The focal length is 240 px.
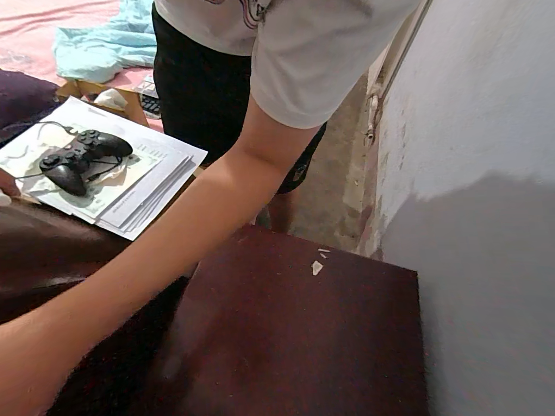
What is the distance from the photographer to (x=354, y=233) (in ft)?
4.214

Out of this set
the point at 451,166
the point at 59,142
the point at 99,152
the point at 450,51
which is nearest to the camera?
the point at 99,152

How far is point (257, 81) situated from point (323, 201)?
1.433m

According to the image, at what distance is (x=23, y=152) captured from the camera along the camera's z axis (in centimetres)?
50.6

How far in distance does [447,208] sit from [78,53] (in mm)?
1544

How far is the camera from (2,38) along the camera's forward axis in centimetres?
109.0

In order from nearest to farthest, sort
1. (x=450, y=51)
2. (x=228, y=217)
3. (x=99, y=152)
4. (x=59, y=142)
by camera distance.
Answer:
(x=228, y=217)
(x=99, y=152)
(x=59, y=142)
(x=450, y=51)

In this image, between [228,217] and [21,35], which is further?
[21,35]

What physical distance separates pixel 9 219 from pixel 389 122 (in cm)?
144.0

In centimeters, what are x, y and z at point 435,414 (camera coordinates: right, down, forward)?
(25.0, 32.6, 37.5)

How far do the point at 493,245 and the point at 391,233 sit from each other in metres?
0.488

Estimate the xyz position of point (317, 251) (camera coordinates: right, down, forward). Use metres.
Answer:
(0.093, 0.101, 0.551)

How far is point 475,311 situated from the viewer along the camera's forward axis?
1.565 ft

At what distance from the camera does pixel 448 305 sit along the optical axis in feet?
1.869

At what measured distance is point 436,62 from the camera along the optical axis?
0.929 meters

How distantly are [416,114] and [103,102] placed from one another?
1.087 metres

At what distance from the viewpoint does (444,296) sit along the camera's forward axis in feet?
1.948

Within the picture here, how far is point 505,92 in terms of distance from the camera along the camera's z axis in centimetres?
55.7

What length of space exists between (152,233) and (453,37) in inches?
46.85

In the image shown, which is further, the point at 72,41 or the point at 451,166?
the point at 72,41

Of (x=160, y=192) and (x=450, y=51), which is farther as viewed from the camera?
(x=450, y=51)

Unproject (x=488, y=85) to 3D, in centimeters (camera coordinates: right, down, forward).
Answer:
(54.9, -31.9, 61.8)

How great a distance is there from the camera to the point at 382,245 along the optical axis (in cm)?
92.4
